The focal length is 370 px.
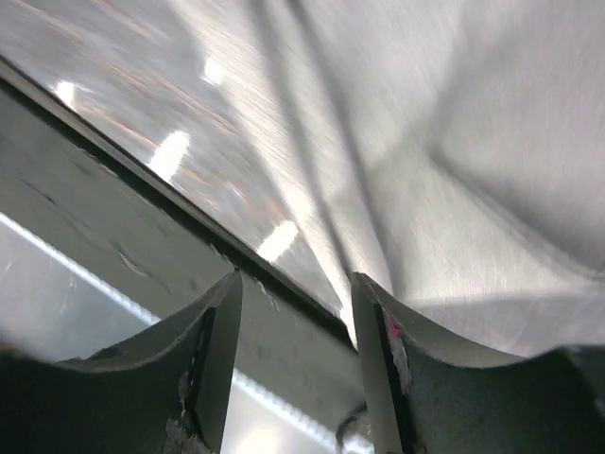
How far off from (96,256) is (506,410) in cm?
32.3

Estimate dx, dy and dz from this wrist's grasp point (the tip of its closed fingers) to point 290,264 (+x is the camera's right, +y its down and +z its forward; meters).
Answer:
(-0.005, 0.005, 0.109)

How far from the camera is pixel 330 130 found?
197mm

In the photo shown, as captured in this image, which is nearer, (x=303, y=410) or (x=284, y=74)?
(x=284, y=74)

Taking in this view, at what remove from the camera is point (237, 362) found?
336 millimetres

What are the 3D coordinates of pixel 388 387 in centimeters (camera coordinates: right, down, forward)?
(2.1, 3.9, 8.9)

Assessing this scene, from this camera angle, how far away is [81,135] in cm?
24.4

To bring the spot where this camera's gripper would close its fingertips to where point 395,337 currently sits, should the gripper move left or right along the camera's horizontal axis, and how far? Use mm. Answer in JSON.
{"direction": "right", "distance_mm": 24}

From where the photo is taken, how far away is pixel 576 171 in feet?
0.58

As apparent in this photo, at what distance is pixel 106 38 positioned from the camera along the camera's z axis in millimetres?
201

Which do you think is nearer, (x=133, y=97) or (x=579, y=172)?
(x=579, y=172)

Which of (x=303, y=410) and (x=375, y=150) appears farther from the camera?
(x=303, y=410)

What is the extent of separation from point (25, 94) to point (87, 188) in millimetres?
69

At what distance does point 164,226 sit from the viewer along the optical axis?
0.881 feet

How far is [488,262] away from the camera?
0.711 ft

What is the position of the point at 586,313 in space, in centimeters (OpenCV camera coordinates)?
(17.1, 5.1, 21.8)

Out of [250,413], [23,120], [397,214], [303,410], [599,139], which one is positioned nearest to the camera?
[599,139]

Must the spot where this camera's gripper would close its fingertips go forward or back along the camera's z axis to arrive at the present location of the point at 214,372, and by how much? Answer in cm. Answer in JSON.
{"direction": "back", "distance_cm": 4.9}

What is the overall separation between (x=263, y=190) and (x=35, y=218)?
0.20 m

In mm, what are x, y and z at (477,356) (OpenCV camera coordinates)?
(32, 23, 67)

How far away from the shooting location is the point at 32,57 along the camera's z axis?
21.9 centimetres

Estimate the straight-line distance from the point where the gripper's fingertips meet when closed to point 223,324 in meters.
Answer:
0.04

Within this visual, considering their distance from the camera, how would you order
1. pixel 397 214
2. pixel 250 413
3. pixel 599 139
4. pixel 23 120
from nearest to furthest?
pixel 599 139
pixel 397 214
pixel 23 120
pixel 250 413

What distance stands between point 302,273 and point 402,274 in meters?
0.07

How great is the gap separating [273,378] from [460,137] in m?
0.26

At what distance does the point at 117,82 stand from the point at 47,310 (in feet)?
0.92

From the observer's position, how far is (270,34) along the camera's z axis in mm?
178
